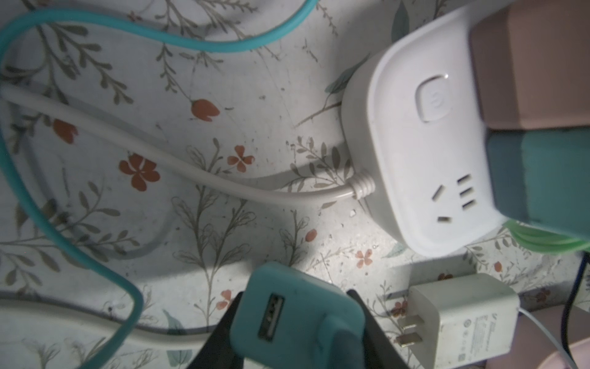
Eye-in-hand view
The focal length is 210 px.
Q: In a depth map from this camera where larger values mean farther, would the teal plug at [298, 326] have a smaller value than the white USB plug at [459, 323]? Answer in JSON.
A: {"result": "yes"}
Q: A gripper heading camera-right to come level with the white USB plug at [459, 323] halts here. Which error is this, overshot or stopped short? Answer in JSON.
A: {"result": "stopped short"}
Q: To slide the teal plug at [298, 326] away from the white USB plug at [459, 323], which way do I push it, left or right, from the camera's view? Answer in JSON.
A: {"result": "left"}
